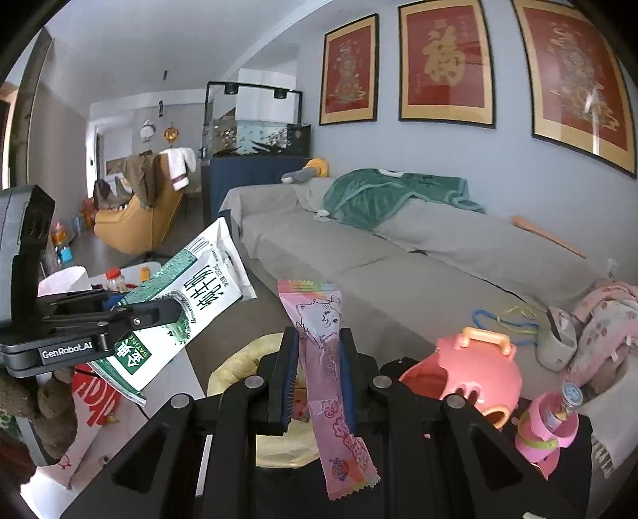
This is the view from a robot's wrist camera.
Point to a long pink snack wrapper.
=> column 325, row 359
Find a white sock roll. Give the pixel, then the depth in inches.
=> Not in view.
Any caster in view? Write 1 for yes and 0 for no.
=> 0
